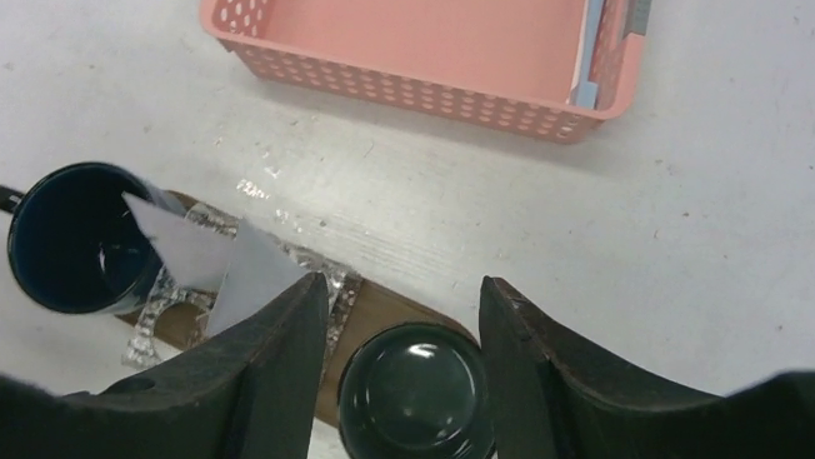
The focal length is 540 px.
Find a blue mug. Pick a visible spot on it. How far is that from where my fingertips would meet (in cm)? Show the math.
Where the fingertips would meet: pixel (401, 284), depth ≈ 14.9 cm
Blue mug: pixel (83, 259), depth ≈ 36.6 cm
Forward = object depth − fingertip depth = 36.6 − 14.9 = 21.7 cm
Right of the fingertips ≈ -22.1 cm
Down from the fingertips ≈ 1.0 cm
Distance = √(forward² + right² + down²) = √(21.7² + (-22.1)² + 1.0²) = 31.0 cm
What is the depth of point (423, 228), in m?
0.422
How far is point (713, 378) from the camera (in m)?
0.396
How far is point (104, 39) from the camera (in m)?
0.458
